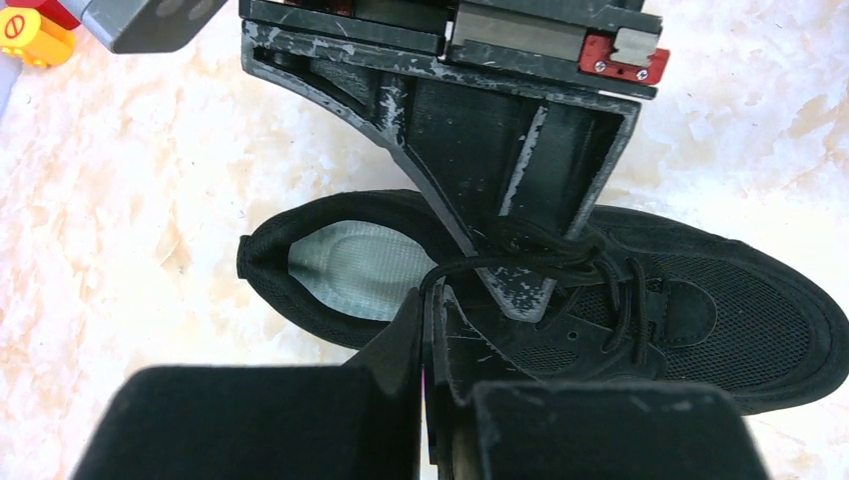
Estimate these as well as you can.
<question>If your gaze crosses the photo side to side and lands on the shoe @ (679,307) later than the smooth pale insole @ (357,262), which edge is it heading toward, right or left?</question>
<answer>right</answer>
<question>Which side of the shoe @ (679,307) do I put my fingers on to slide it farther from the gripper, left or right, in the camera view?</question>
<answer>left</answer>
